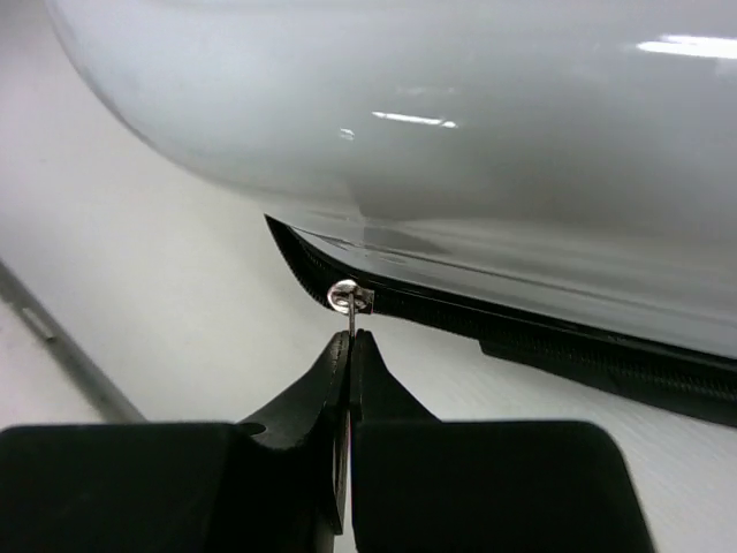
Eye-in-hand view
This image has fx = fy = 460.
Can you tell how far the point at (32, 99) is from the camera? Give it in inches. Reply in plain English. The camera is separated from the point at (32, 99) by 15.5 in.
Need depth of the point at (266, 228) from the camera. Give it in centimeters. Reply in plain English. The distance from the camera to the point at (266, 228) is 31.5 cm.
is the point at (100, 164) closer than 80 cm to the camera Yes.
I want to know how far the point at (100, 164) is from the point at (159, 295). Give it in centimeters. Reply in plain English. The 3D distance between the point at (100, 164) and the point at (159, 295) comes to 12.4 cm.
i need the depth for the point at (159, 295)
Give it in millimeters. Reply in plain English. The point at (159, 295) appears at a camera distance of 338 mm.
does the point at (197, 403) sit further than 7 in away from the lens Yes.
